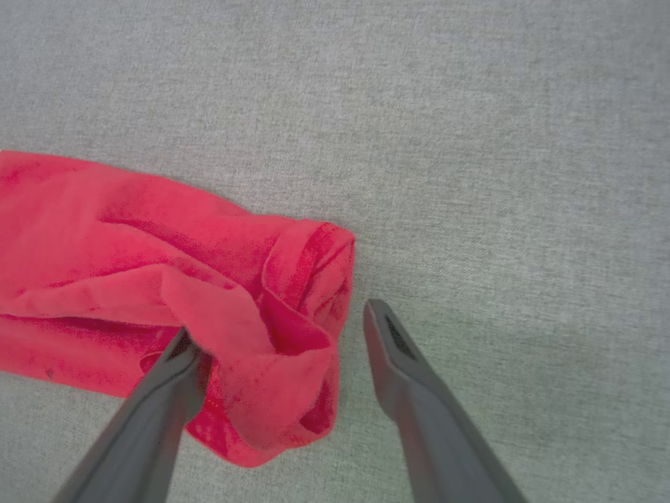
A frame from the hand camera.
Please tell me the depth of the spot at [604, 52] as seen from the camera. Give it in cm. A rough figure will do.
It's roughly 18 cm from the lens.
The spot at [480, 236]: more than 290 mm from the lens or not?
No.
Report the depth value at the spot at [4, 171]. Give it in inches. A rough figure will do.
That's 7 in.
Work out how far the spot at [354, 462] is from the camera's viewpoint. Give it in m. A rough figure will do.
I'd say 0.15 m.
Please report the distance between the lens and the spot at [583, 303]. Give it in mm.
Roughly 150 mm.
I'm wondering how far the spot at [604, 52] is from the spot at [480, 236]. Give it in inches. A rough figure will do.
Just about 4 in.
